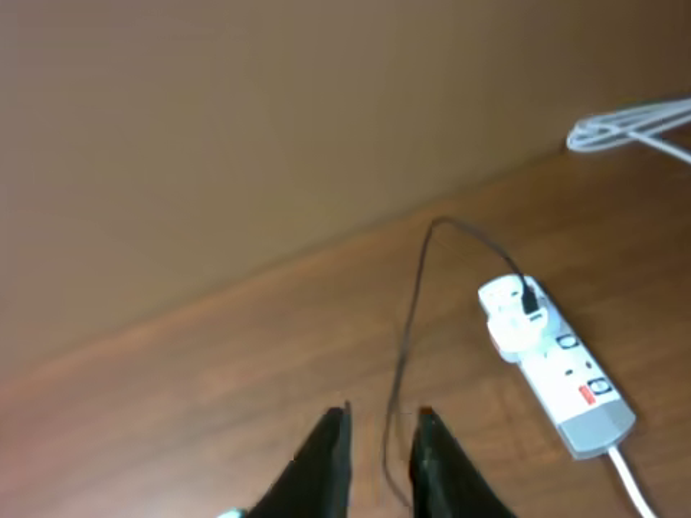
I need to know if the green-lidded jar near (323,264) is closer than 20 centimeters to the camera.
I don't see any green-lidded jar in this image.

At which pixel can you see a socket, and how far away, in centimeters?
(557,366), 44.1 centimeters

